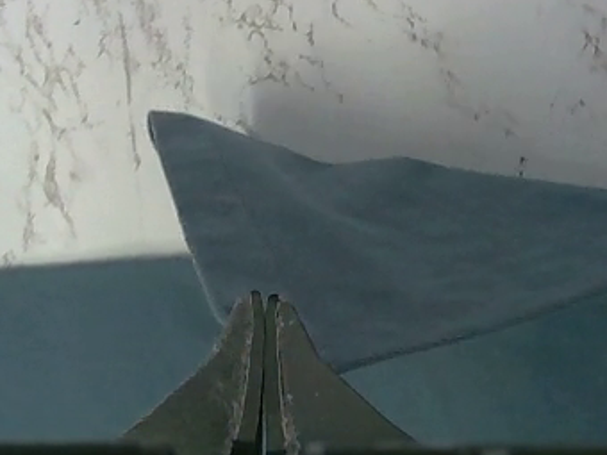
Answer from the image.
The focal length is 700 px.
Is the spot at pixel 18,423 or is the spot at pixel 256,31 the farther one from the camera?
the spot at pixel 18,423

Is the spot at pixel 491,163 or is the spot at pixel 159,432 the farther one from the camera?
the spot at pixel 491,163

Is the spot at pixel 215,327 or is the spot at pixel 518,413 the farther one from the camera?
the spot at pixel 215,327

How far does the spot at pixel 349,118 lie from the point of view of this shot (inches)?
12.3 in

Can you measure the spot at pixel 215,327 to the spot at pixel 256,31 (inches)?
5.8 in

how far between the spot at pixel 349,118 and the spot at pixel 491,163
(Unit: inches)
2.6 in

